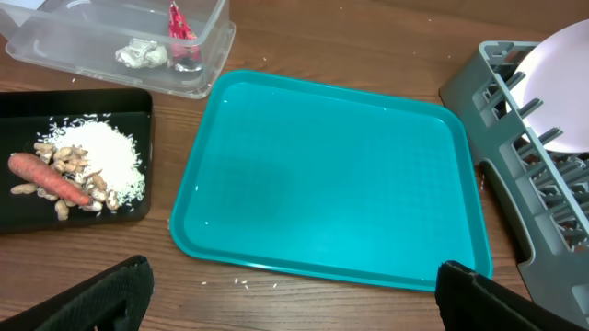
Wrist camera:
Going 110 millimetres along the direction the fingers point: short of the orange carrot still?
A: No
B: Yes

B

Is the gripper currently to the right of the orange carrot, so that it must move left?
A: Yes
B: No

A

